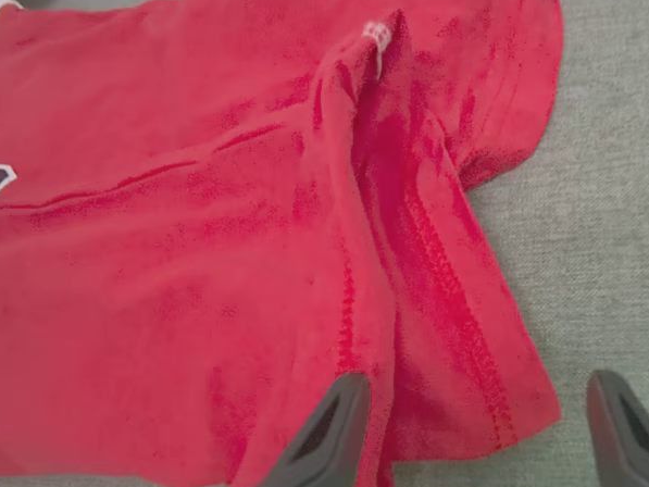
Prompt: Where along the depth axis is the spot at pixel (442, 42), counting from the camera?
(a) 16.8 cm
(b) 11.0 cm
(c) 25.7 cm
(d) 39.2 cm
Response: a

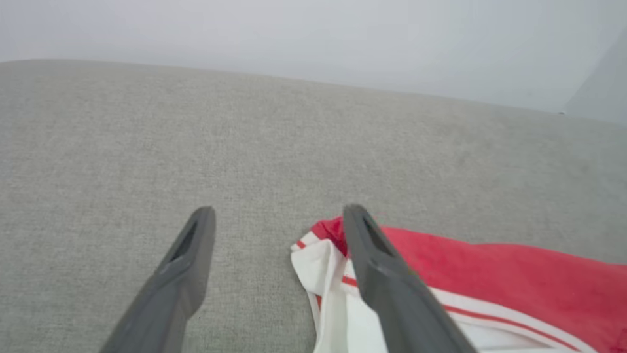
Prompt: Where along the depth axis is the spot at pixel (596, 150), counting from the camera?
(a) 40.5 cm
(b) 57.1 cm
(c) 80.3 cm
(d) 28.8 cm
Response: a

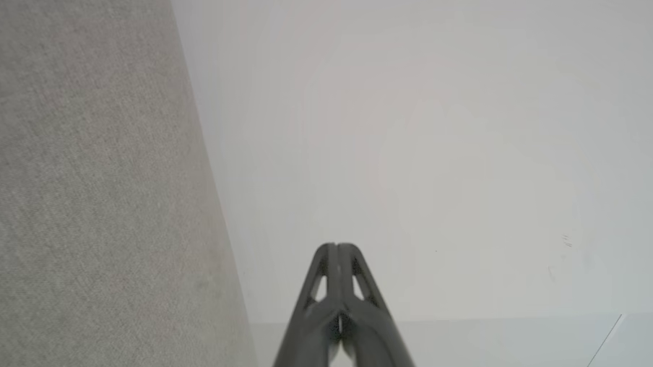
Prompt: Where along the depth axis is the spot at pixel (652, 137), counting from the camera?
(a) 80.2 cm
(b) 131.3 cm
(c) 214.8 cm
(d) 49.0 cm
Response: d

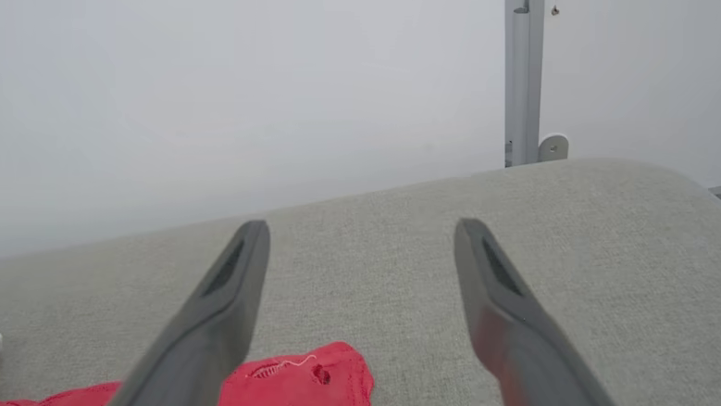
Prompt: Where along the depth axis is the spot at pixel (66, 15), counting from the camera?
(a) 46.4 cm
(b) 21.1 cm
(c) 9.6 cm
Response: a

